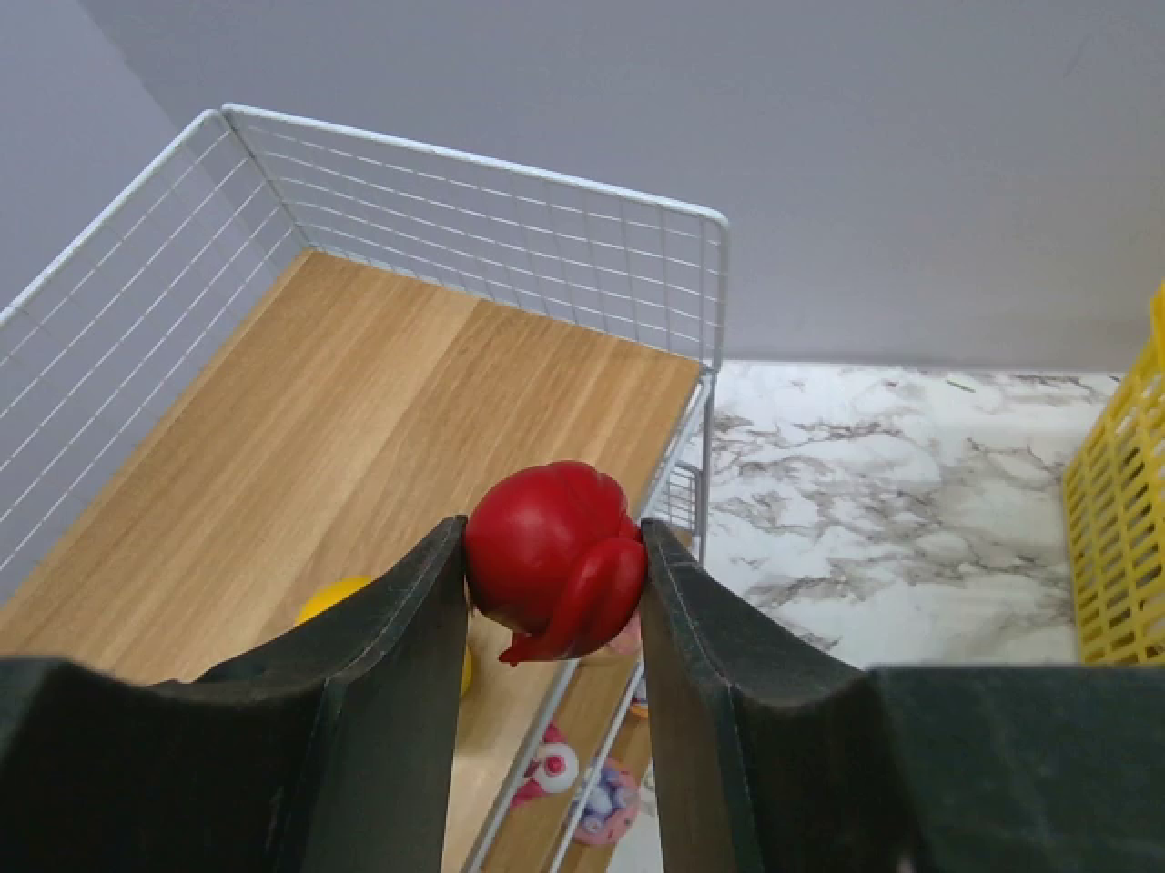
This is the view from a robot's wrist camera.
> the red toy seen at [556, 559] how wide
Answer in inches.
1.3 inches
